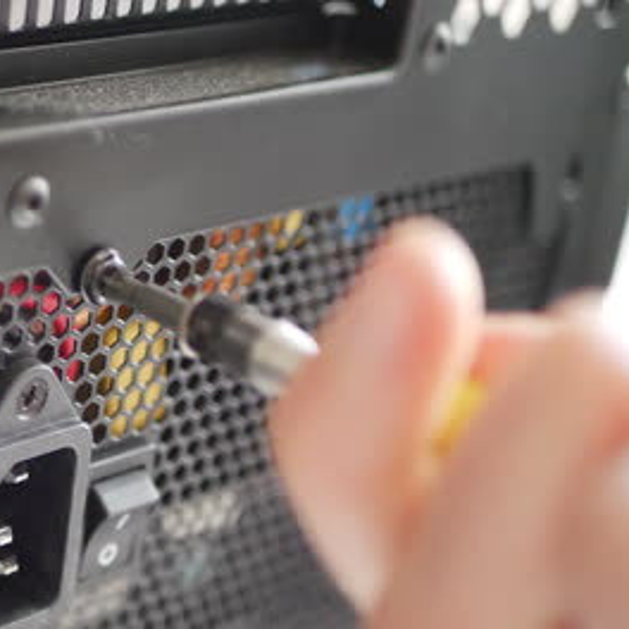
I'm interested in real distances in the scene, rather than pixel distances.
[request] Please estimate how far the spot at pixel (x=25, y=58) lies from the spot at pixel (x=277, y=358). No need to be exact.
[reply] 2 inches
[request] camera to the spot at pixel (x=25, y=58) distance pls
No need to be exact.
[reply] 11 inches
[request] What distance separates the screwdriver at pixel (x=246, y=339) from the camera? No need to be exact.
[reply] 10 inches
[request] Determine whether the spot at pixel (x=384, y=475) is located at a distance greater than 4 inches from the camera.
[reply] yep
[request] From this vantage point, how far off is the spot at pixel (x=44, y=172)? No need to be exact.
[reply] 11 inches
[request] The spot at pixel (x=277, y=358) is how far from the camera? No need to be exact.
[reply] 10 inches
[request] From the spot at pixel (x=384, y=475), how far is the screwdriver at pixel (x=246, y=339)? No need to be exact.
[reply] 2 inches
